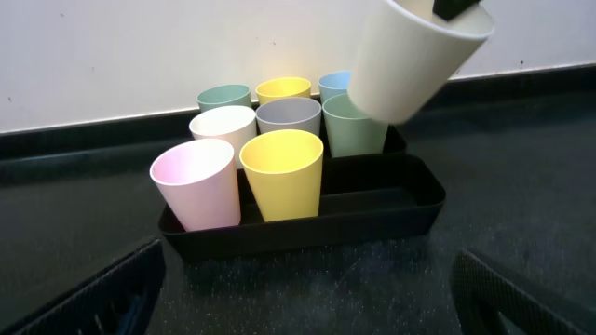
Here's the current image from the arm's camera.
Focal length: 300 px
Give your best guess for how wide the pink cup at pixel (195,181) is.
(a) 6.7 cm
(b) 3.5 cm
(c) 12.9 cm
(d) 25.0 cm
(a) 6.7 cm
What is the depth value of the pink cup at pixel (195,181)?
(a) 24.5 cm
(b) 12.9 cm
(a) 24.5 cm
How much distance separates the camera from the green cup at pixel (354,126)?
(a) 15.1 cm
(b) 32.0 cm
(b) 32.0 cm
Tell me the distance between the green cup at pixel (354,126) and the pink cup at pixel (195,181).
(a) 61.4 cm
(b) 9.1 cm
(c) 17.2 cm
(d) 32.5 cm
(c) 17.2 cm
